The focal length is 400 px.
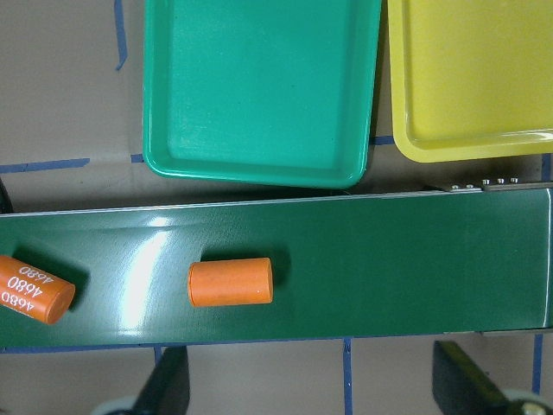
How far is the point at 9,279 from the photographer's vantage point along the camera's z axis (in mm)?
407

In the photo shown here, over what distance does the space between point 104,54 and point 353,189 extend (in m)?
0.334

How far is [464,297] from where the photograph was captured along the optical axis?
1.366 feet

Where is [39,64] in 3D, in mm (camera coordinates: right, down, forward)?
(-288, -167, 472)

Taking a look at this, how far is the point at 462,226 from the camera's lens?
1.336ft

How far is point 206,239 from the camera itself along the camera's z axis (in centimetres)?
42.2

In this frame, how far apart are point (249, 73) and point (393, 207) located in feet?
0.731

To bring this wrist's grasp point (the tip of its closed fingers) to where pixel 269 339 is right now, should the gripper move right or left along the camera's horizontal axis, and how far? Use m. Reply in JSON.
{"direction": "left", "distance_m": 0.024}

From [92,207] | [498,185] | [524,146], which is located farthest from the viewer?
[92,207]

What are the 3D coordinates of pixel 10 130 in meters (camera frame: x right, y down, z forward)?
(-0.331, -0.091, 0.486)

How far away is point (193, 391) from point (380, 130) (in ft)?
1.354

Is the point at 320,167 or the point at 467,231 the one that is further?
the point at 320,167

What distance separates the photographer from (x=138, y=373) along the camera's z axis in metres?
0.527

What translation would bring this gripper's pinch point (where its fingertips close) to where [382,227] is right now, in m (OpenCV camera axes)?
(0.093, -0.036, 0.252)

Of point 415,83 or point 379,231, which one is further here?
point 415,83

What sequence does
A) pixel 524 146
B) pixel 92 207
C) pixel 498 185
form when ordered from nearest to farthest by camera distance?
pixel 498 185 < pixel 524 146 < pixel 92 207

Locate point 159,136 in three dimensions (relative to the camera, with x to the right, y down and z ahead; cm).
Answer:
(-14.2, -8.0, 46.5)

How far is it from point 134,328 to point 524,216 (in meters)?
0.428

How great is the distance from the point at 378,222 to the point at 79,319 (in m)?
0.343

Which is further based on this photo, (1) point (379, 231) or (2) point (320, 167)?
(2) point (320, 167)

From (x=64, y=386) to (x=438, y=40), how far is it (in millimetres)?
641

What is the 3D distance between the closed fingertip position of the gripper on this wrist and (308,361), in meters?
0.385

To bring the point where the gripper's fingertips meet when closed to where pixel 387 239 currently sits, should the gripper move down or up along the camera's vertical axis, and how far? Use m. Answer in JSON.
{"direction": "up", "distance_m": 0.024}

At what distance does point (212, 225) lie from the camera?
0.420 metres

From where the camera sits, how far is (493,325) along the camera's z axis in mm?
418

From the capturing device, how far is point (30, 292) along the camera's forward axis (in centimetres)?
40.4

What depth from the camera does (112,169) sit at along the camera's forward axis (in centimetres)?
48.8
